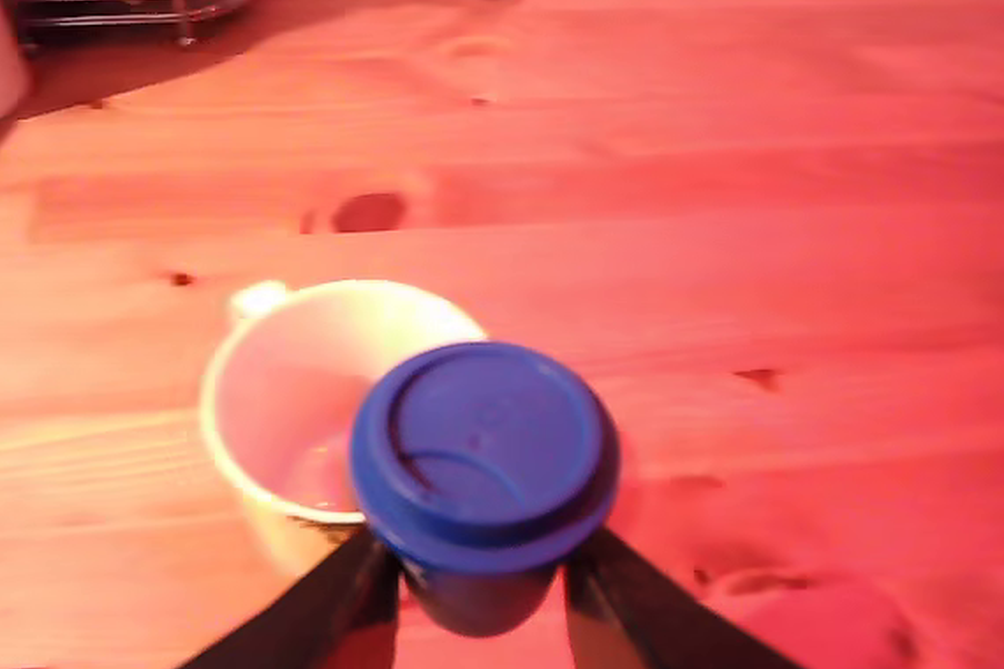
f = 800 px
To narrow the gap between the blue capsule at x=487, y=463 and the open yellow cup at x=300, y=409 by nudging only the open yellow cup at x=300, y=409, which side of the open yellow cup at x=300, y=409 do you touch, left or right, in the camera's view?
Left
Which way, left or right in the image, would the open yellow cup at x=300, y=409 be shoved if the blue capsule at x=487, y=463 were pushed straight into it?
Left
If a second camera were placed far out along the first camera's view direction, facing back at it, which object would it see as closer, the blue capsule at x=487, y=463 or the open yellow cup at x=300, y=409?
The open yellow cup
